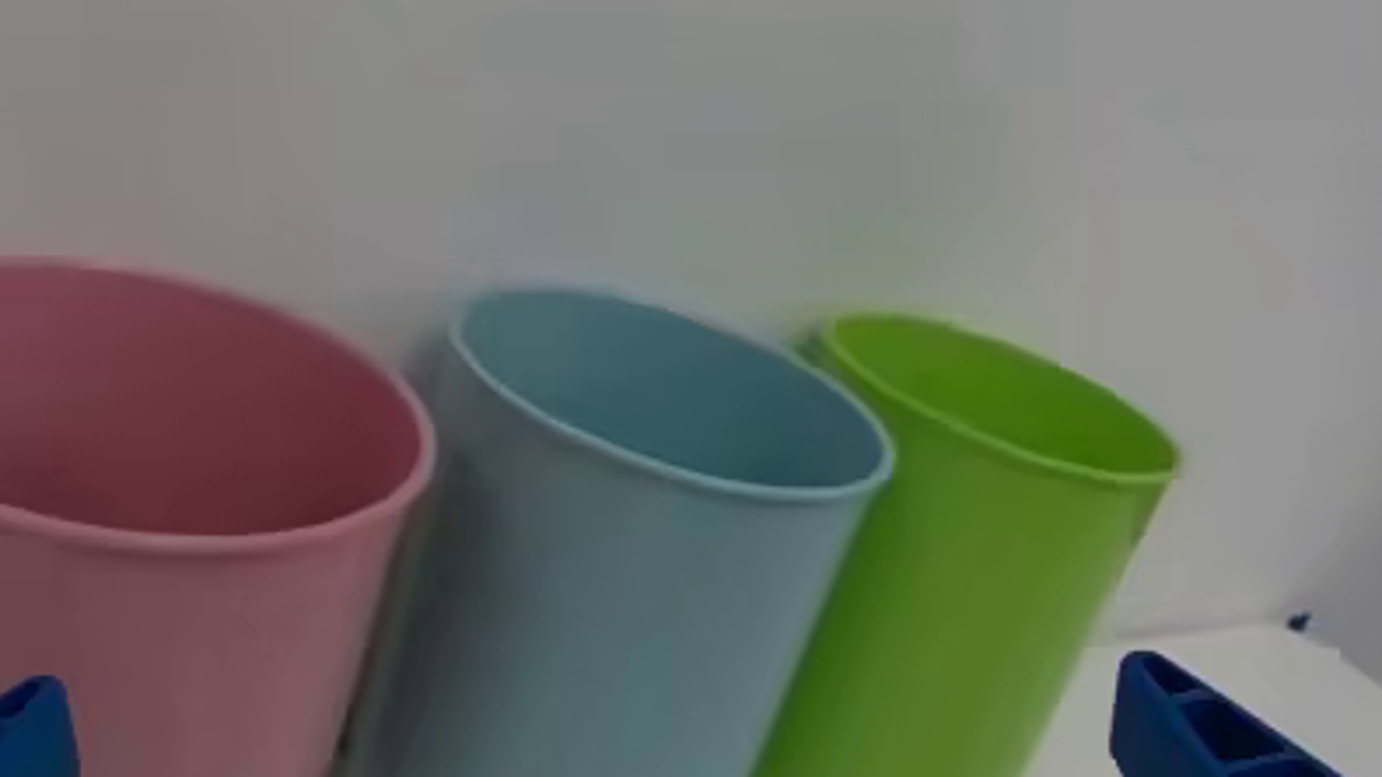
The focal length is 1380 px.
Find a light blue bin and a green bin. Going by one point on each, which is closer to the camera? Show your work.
Light blue bin: at (614, 572), depth ≈ 43.2 cm
Green bin: at (1005, 509), depth ≈ 53.8 cm
Comparison: 43.2 < 53.8
Closer: light blue bin
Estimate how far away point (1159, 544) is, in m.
0.90
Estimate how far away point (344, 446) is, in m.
0.43
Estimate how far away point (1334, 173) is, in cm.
79.2
